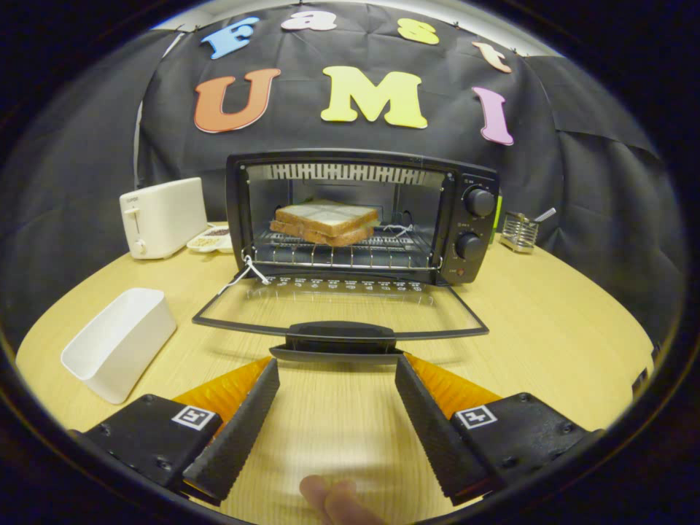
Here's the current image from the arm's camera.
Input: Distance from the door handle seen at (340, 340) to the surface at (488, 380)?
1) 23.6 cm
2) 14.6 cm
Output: 2
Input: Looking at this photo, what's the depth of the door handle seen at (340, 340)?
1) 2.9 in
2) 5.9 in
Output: 2
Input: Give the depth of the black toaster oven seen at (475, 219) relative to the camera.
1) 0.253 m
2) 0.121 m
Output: 1
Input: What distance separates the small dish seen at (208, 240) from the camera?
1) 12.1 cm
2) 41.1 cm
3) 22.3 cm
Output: 2
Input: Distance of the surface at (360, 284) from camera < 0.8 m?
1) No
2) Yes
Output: 2
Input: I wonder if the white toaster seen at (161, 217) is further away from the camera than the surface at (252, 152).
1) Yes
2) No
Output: 1
